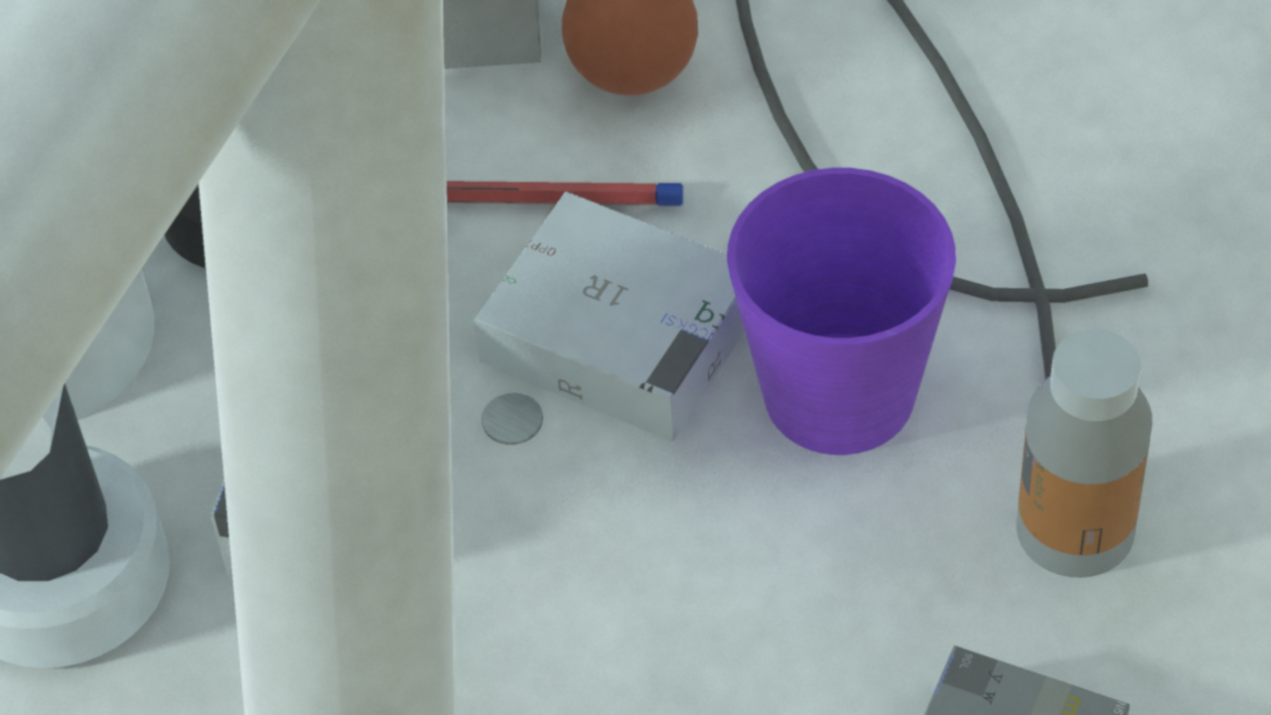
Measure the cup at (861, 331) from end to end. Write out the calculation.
Actual span ≈ 10.6 cm
Endpoints: (817, 169), (891, 438)
Span in the image = √((891 - 817)² + (438 - 169)²) = 279 px
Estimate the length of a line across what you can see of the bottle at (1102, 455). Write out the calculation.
Actual span ≈ 4.3 cm
Endpoints: (1024, 444), (1146, 462)
Span in the image = √((1146 - 1024)² + (462 - 444)²) = 123 px
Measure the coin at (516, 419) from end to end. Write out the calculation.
Actual span ≈ 2.3 cm
Endpoints: (482, 419), (542, 419)
Span in the image = 542 - 482 = 60 px
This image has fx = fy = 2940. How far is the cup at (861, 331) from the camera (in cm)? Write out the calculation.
Depth = focal length × actual span / span in the image = 2940 × 10.6 / 279 = 111.7 cm
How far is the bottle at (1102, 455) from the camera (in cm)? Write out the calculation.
Depth = focal length × actual span / span in the image = 2940 × 4.3 / 123 = 102.8 cm
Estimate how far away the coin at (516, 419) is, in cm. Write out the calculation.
Depth = focal length × actual span / span in the image = 2940 × 2.3 / 60 = 112.7 cm
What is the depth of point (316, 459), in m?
0.75
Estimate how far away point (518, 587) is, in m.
1.08
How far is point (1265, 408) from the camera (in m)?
1.12
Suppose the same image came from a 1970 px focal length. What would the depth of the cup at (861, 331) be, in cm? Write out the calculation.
Depth = focal length × actual span / span in the image = 1970 × 10.6 / 279 = 74.8 cm
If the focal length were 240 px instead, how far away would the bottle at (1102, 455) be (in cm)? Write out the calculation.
Depth = focal length × actual span / span in the image = 240 × 4.3 / 123 = 8.4 cm
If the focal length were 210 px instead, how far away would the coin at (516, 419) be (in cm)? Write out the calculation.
Depth = focal length × actual span / span in the image = 210 × 2.3 / 60 = 8.0 cm
